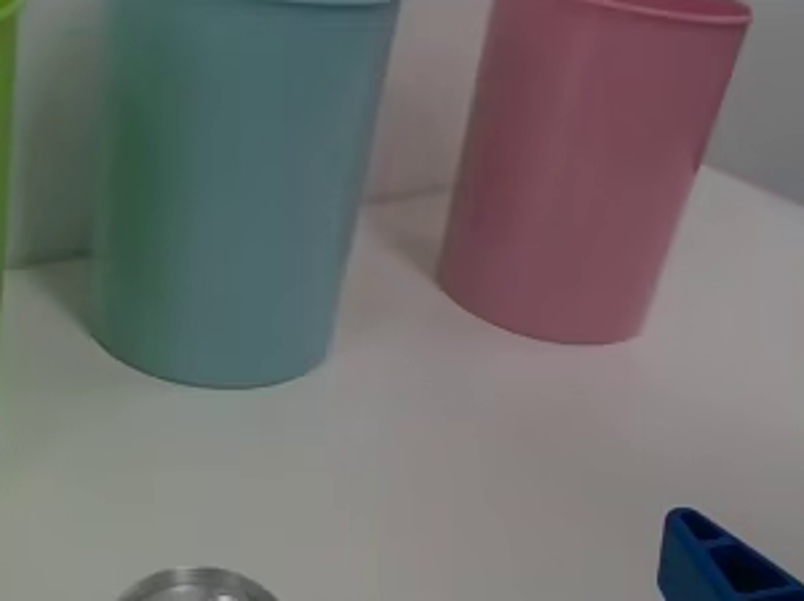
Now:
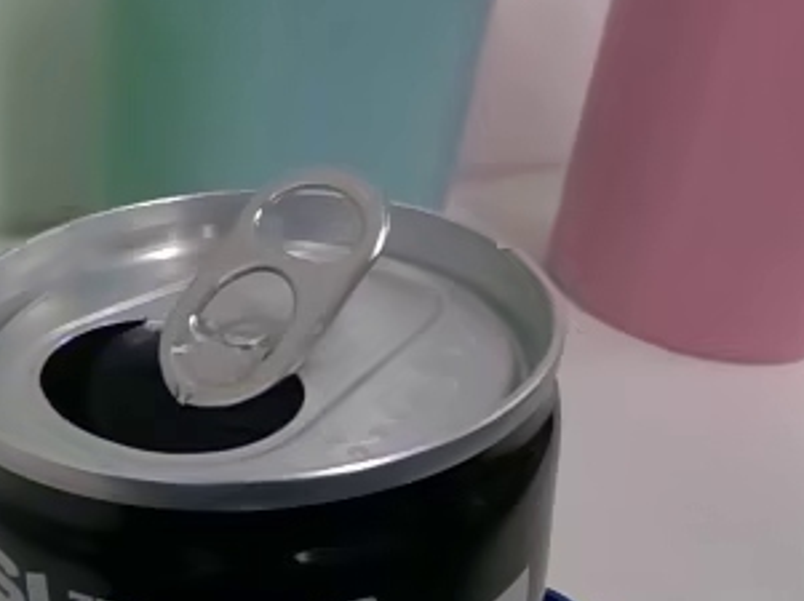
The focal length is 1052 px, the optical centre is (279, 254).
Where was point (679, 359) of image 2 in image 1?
[531, 343]
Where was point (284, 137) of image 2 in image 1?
[236, 204]
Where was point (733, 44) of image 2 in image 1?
[557, 114]
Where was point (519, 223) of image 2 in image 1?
[419, 239]
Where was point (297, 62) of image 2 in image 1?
[243, 155]
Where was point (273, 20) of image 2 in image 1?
[226, 127]
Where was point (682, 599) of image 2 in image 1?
[511, 505]
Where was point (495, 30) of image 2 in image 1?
[395, 88]
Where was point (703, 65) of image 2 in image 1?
[538, 129]
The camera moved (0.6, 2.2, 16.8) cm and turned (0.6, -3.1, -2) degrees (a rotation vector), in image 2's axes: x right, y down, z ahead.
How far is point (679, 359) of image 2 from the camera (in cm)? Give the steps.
Match in image 1: (531, 343)
Lens distortion: small
Corrected for the turn = (531, 343) rotated by (-0.6, 3.1, 2) degrees = (589, 365)
Disparity in x = 589 - 679 = -90 px
Pixels from centre = 589 - 279 = 310 px
Depth = (focal length * move right - pixels from centre * move ahead) / disparity = (1052 * 0.6 - 310 * 16.8) / (-90) = (631.2 - 5208) / (-90) = -4576.8 / (-90) = 50.9 cm
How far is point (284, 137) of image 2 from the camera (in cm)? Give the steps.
Match in image 1: (236, 204)
Lens distortion: small
Corrected for the turn = (236, 204) rotated by (-0.6, 3.1, 2) degrees = (295, 215)
Disparity in y = 215 - 137 = 78 px
Pixels from centre = 215 - 254 = -39 px
Depth = (focal length * move down - pixels from centre * move ahead) / disparity = (1052 * 2.2 - (-39) * 16.8) / 78 = (2314.4 - (-655.2)) / 78 = 2969.6 / 78 = 38.1 cm
